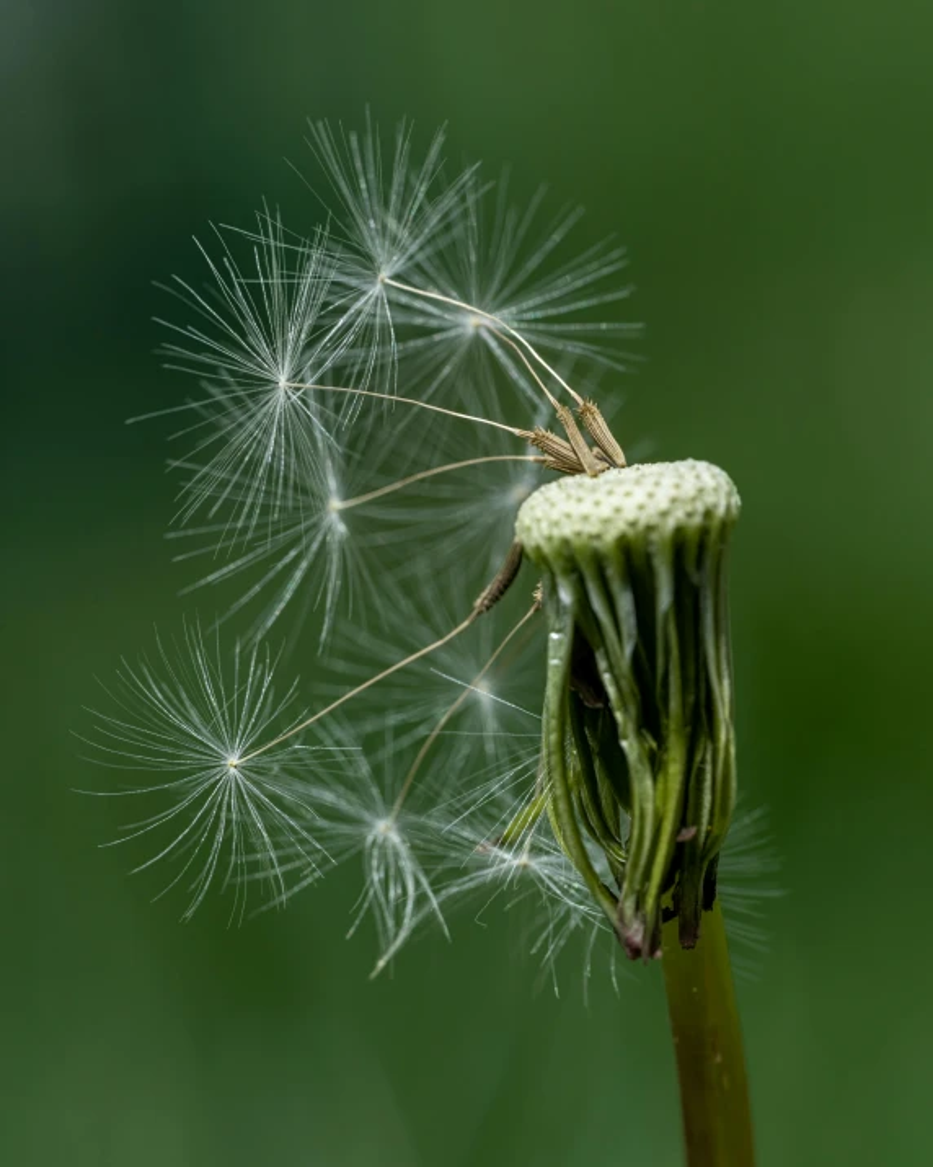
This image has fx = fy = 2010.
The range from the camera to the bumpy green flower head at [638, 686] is 8.2 centimeters.
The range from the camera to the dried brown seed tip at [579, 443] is 8.8 centimeters.
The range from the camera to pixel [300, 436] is 10.9 centimeters.
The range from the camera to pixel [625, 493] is 8.0 centimeters.
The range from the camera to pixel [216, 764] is 10.7 centimeters.
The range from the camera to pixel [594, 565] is 8.1 centimeters.
